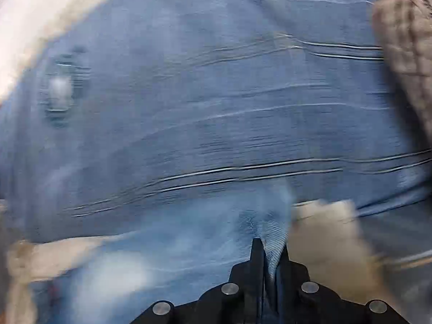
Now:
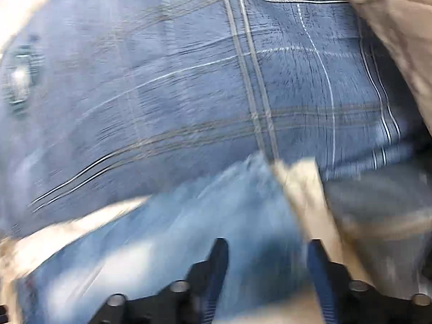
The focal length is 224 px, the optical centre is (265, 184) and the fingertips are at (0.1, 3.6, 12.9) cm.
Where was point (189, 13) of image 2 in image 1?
[249, 57]
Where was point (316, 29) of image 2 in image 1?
[356, 84]
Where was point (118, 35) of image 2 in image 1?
[175, 67]
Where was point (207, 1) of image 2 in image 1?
[266, 50]
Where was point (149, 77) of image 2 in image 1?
[206, 114]
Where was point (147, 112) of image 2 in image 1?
[202, 146]
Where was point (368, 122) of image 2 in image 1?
[394, 170]
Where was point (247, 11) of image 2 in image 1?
[301, 64]
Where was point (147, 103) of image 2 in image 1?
[202, 137]
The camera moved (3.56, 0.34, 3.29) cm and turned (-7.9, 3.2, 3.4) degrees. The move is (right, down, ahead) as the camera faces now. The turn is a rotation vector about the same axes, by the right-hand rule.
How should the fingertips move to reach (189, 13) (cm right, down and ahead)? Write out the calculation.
In image 1: (249, 57)
Lens distortion: too large to triangulate
Estimated depth ~ 16.4 cm
Right of the camera ~ -7.5 cm
Down from the camera ~ -17.1 cm
From the fingertips = (right, down, depth) - fingertips = (-7.5, -17.1, 16.4) - (0.1, 3.6, 12.9) = (-7.6, -20.7, 3.5) cm
Between the fingers? no
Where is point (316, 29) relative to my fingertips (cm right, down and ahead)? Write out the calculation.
In image 1: (356, 84)
Lens distortion: too large to triangulate
Estimated depth ~ 17.6 cm
Right of the camera ~ 5.0 cm
Down from the camera ~ -15.3 cm
From the fingertips = (right, down, depth) - fingertips = (5.0, -15.3, 17.6) - (0.1, 3.6, 12.9) = (4.9, -18.9, 4.7) cm
Between the fingers? no
